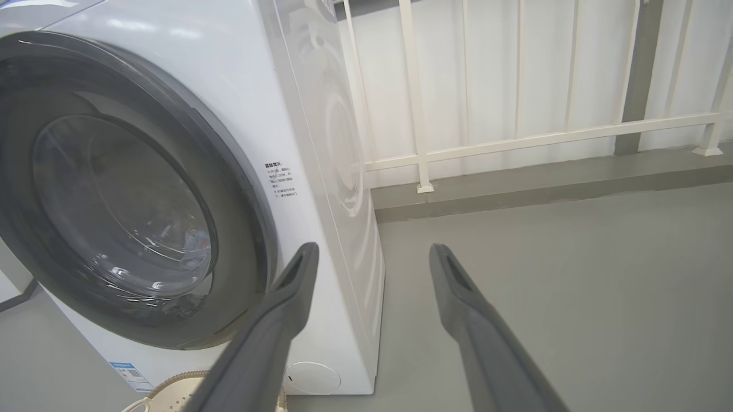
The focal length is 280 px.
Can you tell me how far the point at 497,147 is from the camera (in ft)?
3.945

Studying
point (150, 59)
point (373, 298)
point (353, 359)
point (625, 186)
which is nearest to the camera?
point (150, 59)

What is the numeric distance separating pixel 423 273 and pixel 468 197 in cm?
45.4

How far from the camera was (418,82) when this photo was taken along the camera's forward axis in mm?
1125

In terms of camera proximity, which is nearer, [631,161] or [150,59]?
[150,59]

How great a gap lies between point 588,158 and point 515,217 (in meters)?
0.566

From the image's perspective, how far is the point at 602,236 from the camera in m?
0.883

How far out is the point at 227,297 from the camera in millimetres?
427

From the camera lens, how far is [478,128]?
1.229 m

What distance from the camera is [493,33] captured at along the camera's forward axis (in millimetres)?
1065

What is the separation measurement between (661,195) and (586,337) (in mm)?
859

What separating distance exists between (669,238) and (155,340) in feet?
4.423

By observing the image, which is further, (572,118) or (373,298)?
(572,118)

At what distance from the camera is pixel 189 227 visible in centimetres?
44.3

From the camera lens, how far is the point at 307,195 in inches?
14.42

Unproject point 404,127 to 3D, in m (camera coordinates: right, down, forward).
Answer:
(0.184, -0.457, 1.265)

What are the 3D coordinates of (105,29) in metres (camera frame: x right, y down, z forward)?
(-0.283, -0.220, 0.295)

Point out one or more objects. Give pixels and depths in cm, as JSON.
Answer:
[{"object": "white railing", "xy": [516, 142], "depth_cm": 118.3}, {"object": "low raised kerb", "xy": [544, 182], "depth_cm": 114.0}]
